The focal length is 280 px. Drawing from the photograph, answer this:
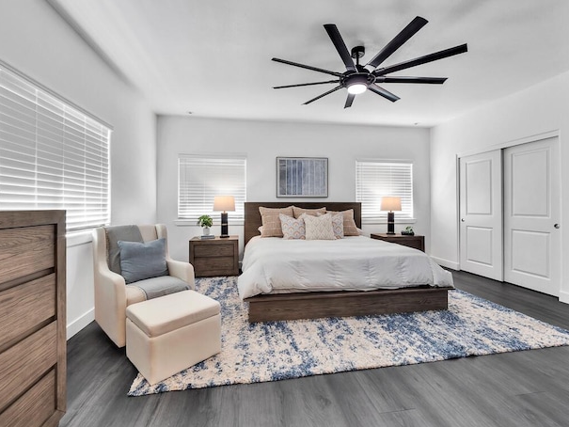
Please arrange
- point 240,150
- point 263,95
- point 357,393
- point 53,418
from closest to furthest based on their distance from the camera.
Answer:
point 53,418 < point 357,393 < point 263,95 < point 240,150

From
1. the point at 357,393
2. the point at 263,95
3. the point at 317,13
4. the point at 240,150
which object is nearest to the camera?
the point at 357,393

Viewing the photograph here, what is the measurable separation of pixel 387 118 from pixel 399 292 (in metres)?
3.27

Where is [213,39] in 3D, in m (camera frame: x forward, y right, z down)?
(2.56, -0.66, -1.60)

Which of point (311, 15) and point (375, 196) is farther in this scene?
point (375, 196)

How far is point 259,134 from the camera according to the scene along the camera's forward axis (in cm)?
498

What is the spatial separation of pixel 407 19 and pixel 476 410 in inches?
109

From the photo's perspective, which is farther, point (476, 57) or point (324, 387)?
point (476, 57)

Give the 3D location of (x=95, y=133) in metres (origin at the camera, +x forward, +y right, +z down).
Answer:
(2.89, -1.94, -0.83)

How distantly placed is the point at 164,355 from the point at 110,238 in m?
1.36

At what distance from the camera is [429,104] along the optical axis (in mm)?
4159

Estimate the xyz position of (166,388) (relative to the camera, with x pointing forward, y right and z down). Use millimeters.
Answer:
(1711, -710, 1061)

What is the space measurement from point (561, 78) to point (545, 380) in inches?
135

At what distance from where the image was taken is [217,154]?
16.0 feet

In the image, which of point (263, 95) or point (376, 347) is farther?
point (263, 95)

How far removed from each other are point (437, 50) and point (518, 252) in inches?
118

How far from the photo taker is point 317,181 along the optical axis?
5124mm

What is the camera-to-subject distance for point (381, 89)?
8.99 feet

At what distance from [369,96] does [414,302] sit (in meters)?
2.73

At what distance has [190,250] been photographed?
427 centimetres

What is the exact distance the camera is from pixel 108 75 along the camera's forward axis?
304 centimetres

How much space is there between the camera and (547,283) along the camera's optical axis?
3444 millimetres

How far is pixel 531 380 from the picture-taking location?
1.78 m
